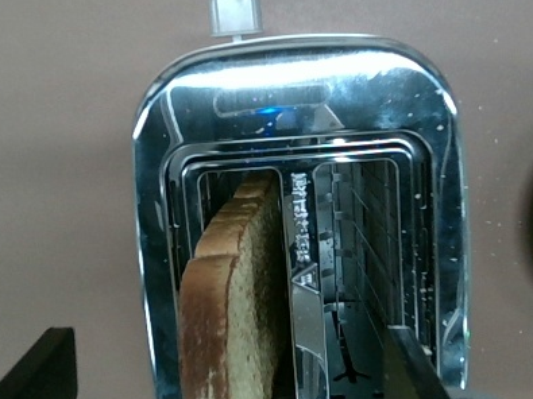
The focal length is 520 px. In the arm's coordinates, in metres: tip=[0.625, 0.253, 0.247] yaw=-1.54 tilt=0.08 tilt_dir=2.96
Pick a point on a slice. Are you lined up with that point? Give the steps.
Slice: pixel (235, 320)
Where the gripper would land: (242, 269)
Error right in the image ≈ -0.003 m
Error up in the image ≈ -0.018 m
Image right, in the arm's axes = (cos(yaw), sin(yaw)) = (cos(-1.54), sin(-1.54)) = (0.031, -1.000)
Image up, in the arm's axes = (-sin(yaw), cos(yaw)) = (1.000, 0.031)
Move = error right × image right + error up × image up = -0.003 × (0.031, -1.000) + (-0.018) × (1.000, 0.031) = (-0.018, 0.002) m
New position = tip + move = (0.625, 0.253) + (-0.018, 0.002) = (0.607, 0.255) m
Distance to move = √((-0.018)² + 0.002²) = 0.018 m
Lined up (within 0.02 m)? 0.018 < 0.02, so yes
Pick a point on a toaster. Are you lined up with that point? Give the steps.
Toaster: pixel (348, 115)
Where the gripper would land: (242, 269)
Error right in the image ≈ 0.047 m
Error up in the image ≈ 0.061 m
Image right, in the arm's axes = (cos(yaw), sin(yaw)) = (cos(-1.54), sin(-1.54)) = (0.031, -1.000)
Image up, in the arm's axes = (-sin(yaw), cos(yaw)) = (1.000, 0.031)
Move = error right × image right + error up × image up = 0.047 × (0.031, -1.000) + 0.061 × (1.000, 0.031) = (0.062, -0.045) m
New position = tip + move = (0.625, 0.253) + (0.062, -0.045) = (0.687, 0.208) m
Distance to move = √(0.062² + (-0.045)²) = 0.077 m
Lined up (within 0.02 m)? 0.077 ≥ 0.02, so no
